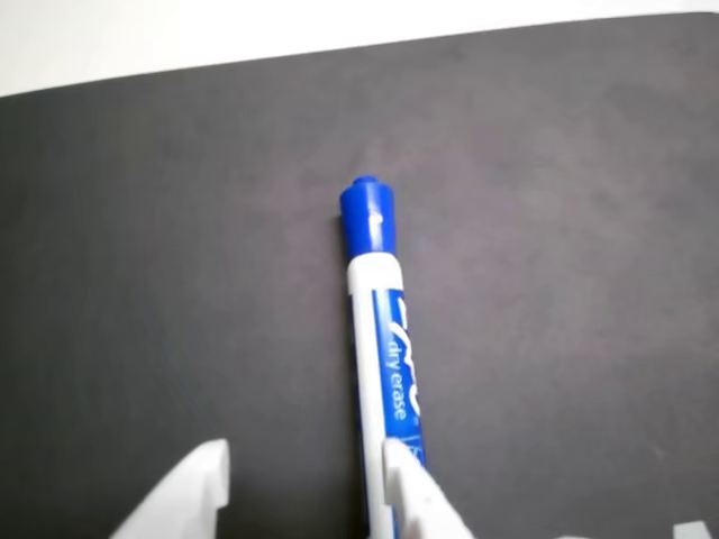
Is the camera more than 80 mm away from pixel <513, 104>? yep
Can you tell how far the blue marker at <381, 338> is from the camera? 108 mm
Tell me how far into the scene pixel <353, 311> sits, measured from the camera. 116 mm
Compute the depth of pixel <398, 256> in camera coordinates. 132 mm
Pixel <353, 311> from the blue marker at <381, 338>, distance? 13 mm
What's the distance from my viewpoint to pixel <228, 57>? 157 mm
